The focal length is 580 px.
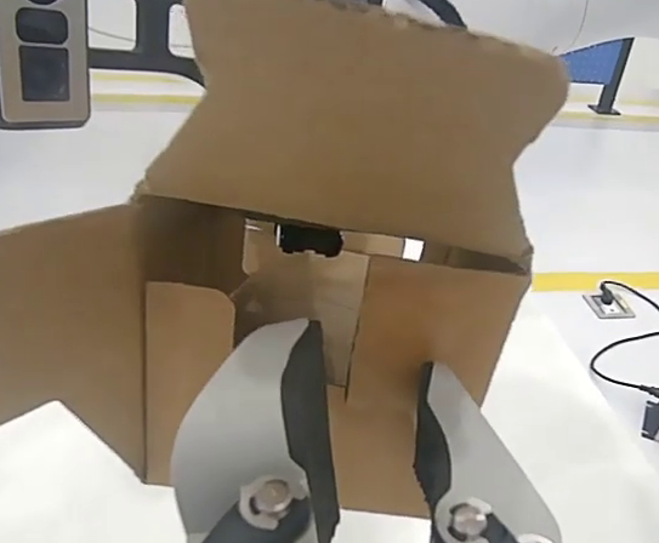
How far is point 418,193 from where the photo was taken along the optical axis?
0.291ft

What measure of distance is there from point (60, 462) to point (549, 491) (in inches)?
12.43

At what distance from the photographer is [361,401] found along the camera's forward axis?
132mm

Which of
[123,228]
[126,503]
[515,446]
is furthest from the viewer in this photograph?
[515,446]

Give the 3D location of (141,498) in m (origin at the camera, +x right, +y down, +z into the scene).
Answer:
(-0.113, 0.134, 0.335)

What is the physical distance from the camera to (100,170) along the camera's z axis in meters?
2.270

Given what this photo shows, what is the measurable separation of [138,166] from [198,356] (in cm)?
231.7

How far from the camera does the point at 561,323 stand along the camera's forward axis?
1588 millimetres

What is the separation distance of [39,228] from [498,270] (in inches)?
3.29

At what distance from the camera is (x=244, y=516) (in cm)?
8.3

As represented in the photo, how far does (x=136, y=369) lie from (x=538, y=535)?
0.296 ft

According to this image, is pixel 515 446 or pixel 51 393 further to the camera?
pixel 515 446

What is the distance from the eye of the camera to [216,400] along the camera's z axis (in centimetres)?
10.1

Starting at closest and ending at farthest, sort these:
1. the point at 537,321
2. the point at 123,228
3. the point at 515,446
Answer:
1. the point at 123,228
2. the point at 515,446
3. the point at 537,321

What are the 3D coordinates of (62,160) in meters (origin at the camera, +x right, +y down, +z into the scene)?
(-0.996, -0.407, 2.340)

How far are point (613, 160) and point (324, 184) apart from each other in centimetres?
293.1

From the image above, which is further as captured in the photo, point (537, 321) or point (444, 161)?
point (537, 321)

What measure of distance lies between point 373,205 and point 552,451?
364 millimetres

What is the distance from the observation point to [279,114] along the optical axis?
78 millimetres

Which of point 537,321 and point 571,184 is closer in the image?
point 537,321

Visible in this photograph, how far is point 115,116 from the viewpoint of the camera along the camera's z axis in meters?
2.744

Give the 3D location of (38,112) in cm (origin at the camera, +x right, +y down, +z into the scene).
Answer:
(-9.4, -5.1, 20.6)

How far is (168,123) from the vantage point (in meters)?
2.694
